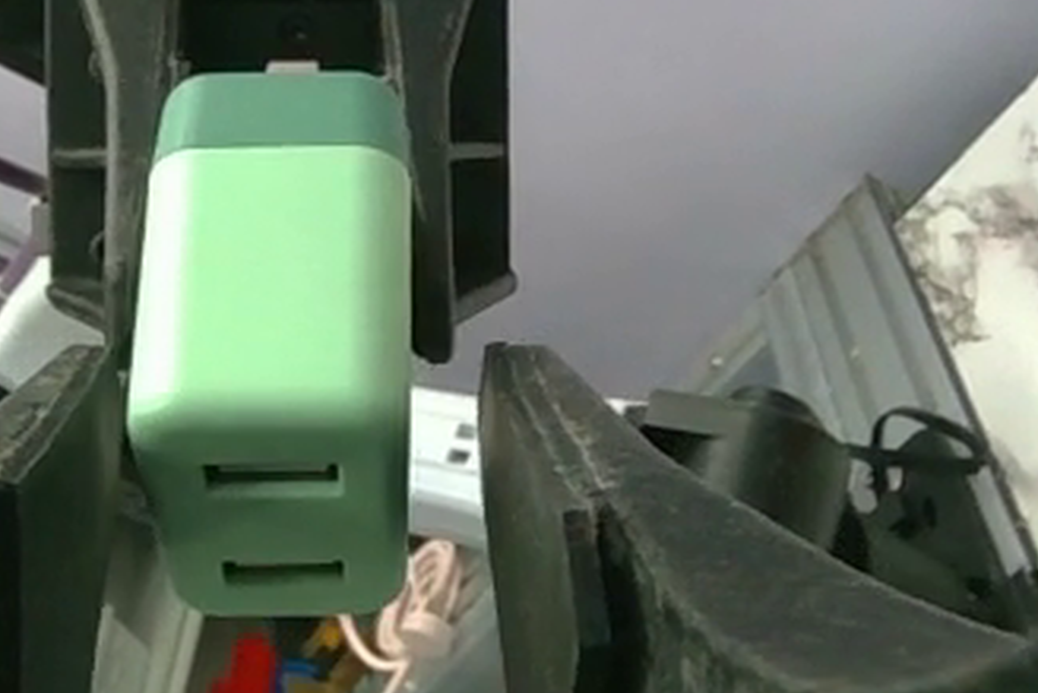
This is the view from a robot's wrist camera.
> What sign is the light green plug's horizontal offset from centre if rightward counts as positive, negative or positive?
negative
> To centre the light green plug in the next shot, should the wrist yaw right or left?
left
